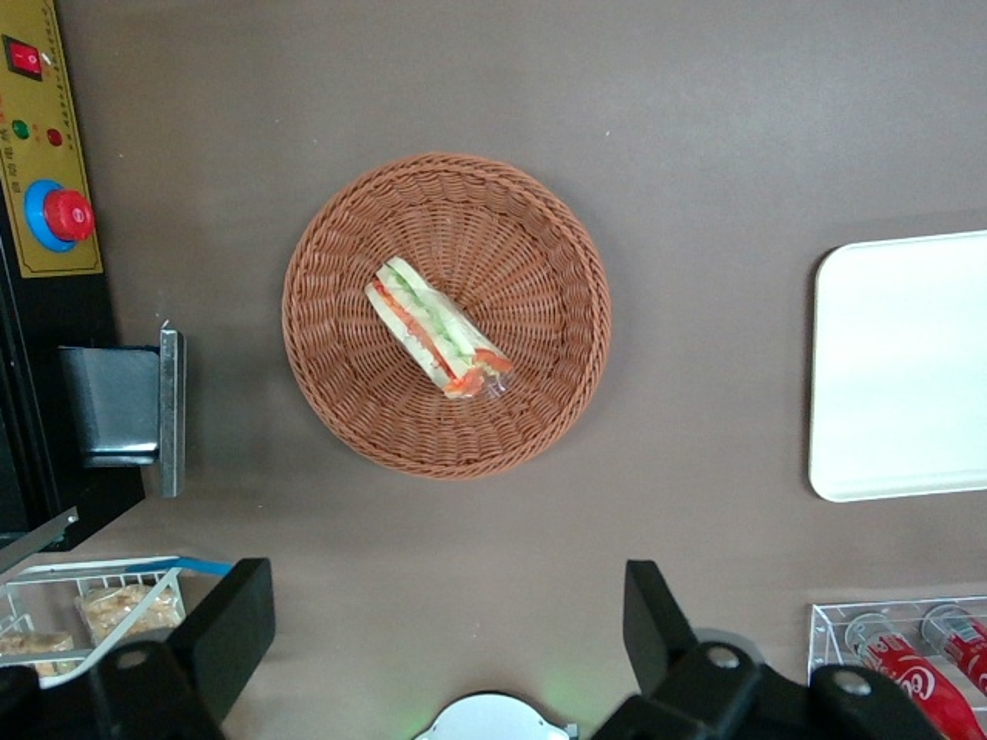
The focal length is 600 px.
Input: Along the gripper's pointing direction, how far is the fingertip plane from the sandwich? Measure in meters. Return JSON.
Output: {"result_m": 0.336}
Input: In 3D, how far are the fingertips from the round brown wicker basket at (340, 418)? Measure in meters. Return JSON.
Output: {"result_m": 0.420}
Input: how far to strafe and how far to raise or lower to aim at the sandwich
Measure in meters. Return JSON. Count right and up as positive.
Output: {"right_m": -0.036, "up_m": 0.038}
